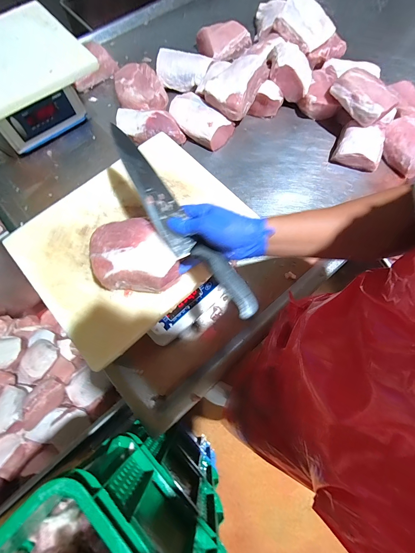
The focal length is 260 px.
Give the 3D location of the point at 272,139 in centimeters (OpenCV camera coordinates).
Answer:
(19.5, -40.9, 78.0)

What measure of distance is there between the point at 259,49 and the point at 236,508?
1.809 m

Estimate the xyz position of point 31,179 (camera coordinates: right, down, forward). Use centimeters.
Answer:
(-50.0, -27.5, 74.2)

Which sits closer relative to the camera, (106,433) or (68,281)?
(68,281)

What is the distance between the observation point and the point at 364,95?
68.0 cm

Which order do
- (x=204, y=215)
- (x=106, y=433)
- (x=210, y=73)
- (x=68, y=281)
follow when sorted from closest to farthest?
1. (x=204, y=215)
2. (x=68, y=281)
3. (x=210, y=73)
4. (x=106, y=433)

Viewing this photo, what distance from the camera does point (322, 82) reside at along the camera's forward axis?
777 millimetres

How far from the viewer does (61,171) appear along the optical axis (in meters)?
0.756

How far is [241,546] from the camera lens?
1114 mm

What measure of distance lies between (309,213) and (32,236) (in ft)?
1.554

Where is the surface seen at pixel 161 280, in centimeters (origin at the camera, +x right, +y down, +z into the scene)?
(-6.8, 0.6, 38.9)

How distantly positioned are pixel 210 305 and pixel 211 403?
90.4 centimetres

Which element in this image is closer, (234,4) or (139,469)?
(139,469)

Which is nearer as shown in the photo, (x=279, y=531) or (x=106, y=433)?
(x=106, y=433)

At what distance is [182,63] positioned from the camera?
0.826m

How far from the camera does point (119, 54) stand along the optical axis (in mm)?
960

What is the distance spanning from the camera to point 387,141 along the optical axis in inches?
29.48

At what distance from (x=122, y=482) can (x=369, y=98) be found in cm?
103.2

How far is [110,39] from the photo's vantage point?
38.39 inches

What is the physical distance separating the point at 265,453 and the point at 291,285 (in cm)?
35.4

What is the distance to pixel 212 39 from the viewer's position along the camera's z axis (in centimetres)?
88.4

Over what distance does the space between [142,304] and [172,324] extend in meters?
0.116

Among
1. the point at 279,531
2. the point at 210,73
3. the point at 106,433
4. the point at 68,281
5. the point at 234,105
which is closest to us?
the point at 68,281
